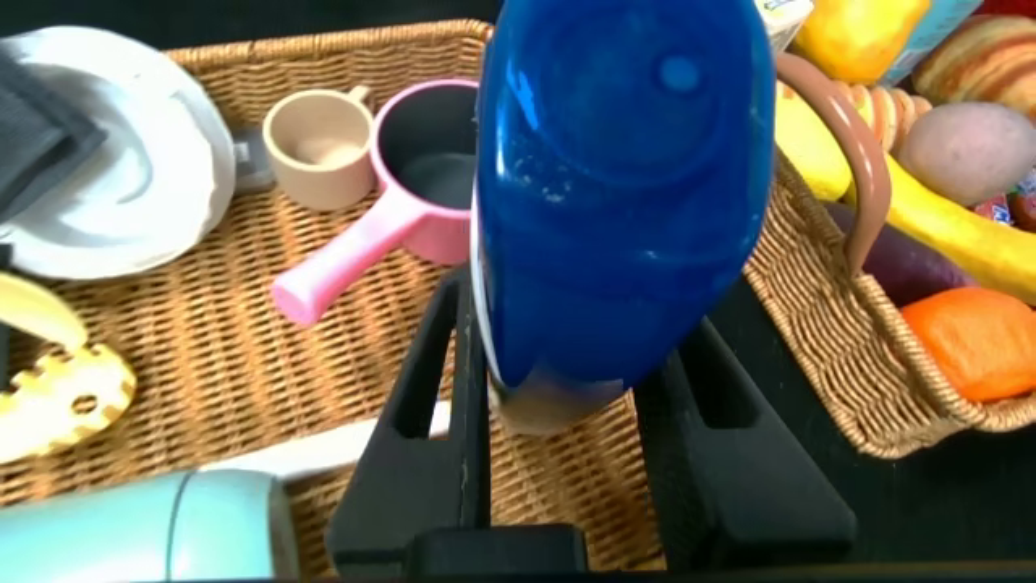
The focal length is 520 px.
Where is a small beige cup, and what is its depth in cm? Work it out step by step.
Location: (318, 127)
Edge pixels: (315, 89), (323, 209)
Size in pixels = sqrt((323 - 315)^2 + (209 - 89)^2) = 120 px
Physical size: about 6.3 cm
Depth = focal length * physical size / size in pixels = 520 * 6.3 / 120 = 27.3 cm
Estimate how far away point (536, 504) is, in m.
0.24
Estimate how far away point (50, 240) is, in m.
0.22
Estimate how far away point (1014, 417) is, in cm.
22.7
